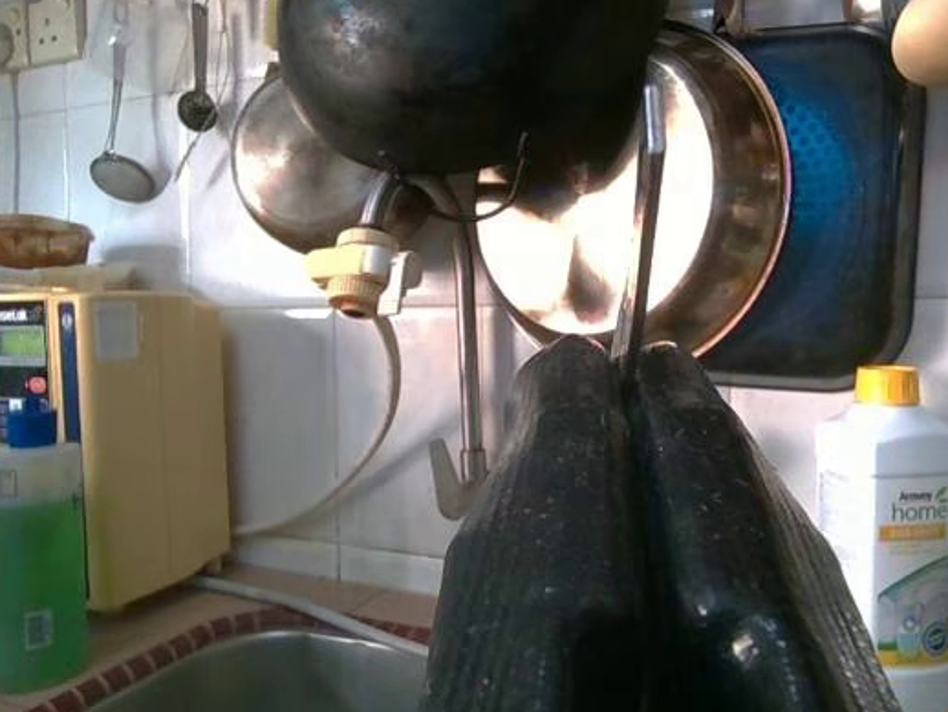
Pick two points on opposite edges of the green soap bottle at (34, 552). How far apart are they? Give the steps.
True size: about 21.0 cm
Endpoints: (30, 398), (39, 688)
Size in the image = sqrt((39 - 30)^2 + (688 - 398)^2) = 290 px
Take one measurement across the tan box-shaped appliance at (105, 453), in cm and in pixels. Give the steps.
True size: about 26.5 cm
Endpoints: (98, 294), (112, 608)
Size in the image = sqrt((112 - 98)^2 + (608 - 294)^2) = 314 px
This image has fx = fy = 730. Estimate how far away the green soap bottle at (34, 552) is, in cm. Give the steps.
Distance from the camera = focal length * true size / size in the image = 730 * 21.0 / 290 = 52.9 cm
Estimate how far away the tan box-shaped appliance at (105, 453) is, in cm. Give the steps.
Distance from the camera = focal length * true size / size in the image = 730 * 26.5 / 314 = 61.6 cm
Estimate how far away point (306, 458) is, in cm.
74.2
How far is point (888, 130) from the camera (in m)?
0.503
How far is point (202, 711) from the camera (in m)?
0.600
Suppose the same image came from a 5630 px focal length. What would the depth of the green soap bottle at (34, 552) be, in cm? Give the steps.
Distance from the camera = focal length * true size / size in the image = 5630 * 21.0 / 290 = 407.7 cm
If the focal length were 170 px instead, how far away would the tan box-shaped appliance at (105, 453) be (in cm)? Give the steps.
Distance from the camera = focal length * true size / size in the image = 170 * 26.5 / 314 = 14.3 cm
